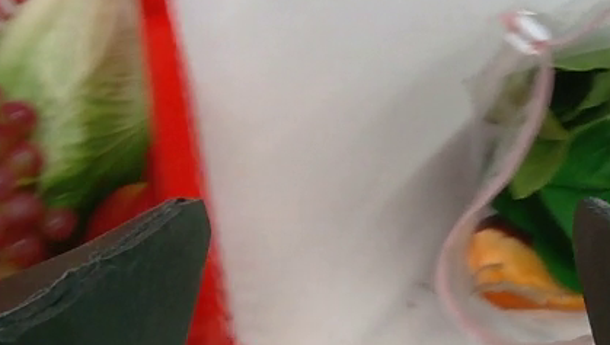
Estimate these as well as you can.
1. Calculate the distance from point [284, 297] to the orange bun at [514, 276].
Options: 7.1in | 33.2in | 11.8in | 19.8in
7.1in
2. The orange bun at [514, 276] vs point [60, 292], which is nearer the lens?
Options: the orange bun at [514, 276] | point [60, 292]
point [60, 292]
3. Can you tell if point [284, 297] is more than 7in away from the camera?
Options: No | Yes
Yes
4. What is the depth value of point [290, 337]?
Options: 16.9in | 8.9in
16.9in
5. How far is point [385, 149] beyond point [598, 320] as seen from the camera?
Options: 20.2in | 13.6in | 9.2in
13.6in
